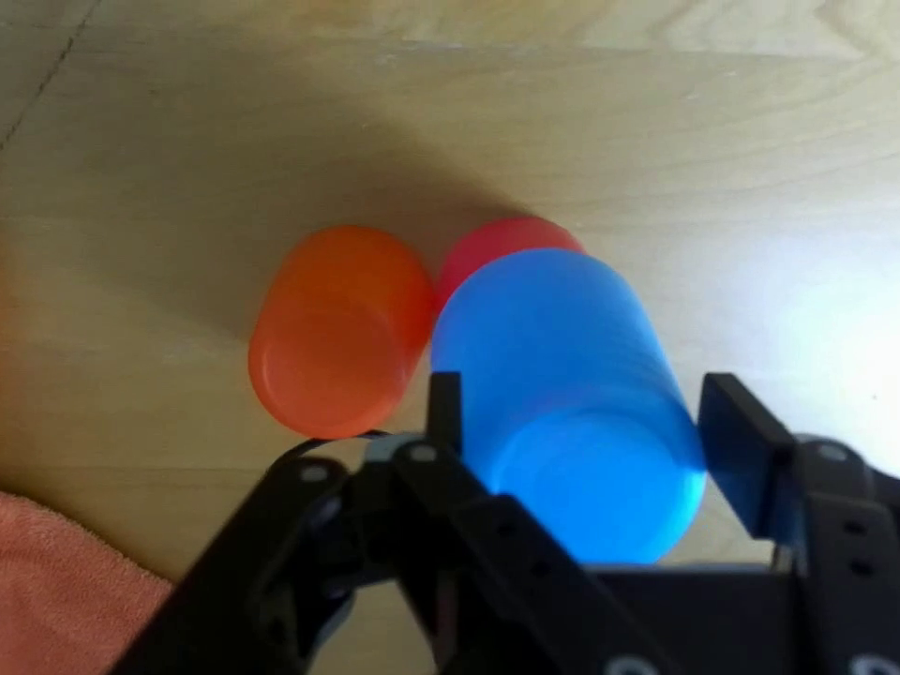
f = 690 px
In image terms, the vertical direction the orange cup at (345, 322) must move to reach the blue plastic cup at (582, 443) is down.
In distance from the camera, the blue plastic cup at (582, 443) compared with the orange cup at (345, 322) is closer.
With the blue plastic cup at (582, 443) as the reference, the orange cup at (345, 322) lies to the left in the picture.
